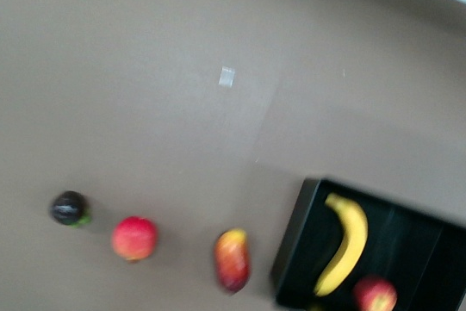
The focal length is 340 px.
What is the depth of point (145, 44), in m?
0.590
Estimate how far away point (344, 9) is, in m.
0.588
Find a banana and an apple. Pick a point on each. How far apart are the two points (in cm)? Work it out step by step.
Banana: pixel (352, 218), depth ≈ 60.9 cm
Apple: pixel (375, 295), depth ≈ 61.2 cm
Difference in the image plane ≈ 15.0 cm
Depth difference = 61.2 - 60.9 = 0.3 cm
Distance = √(difference in the image plane² + depth difference²) = √(15.0² + 0.3²) = 15.0 cm
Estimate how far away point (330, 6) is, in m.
0.587
